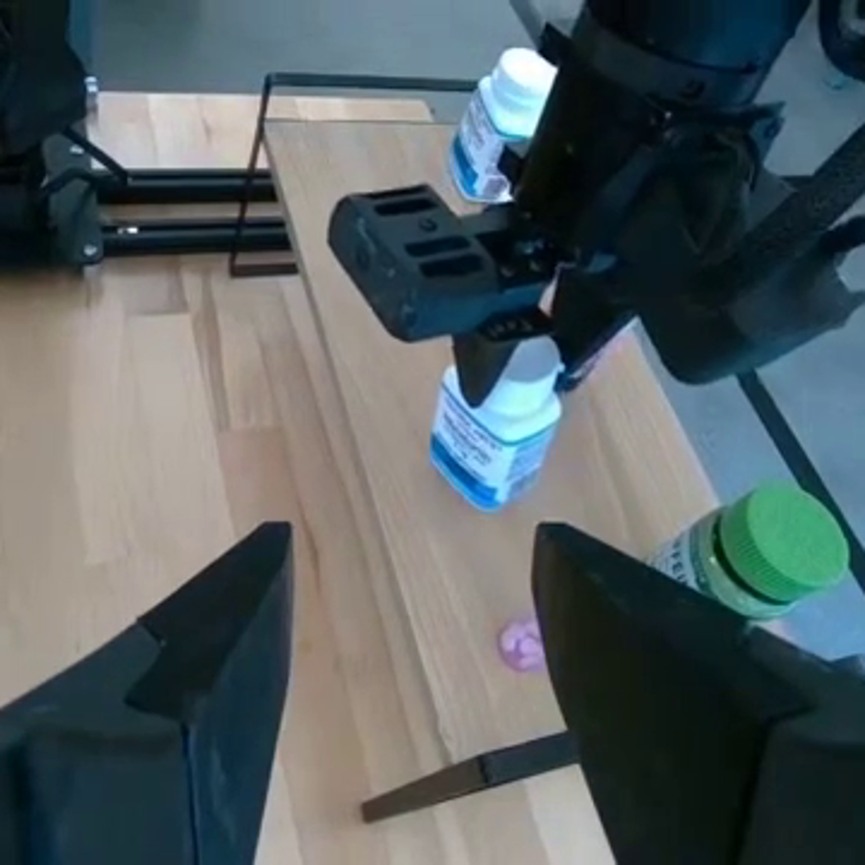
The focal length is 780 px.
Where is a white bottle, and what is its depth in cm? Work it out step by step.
Position in the image: (491, 440)
Opposite edges: (437, 408), (552, 431)
Span in pixels = √((552 − 437)² + (431 − 408)²) = 117 px
Physical span ≈ 5.1 cm
Depth = focal length × physical span ÷ span in pixels = 780 × 5.1 ÷ 117 = 34.0 cm
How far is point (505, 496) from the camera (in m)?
0.366
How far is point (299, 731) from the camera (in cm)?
45.4
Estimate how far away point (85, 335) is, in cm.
56.3
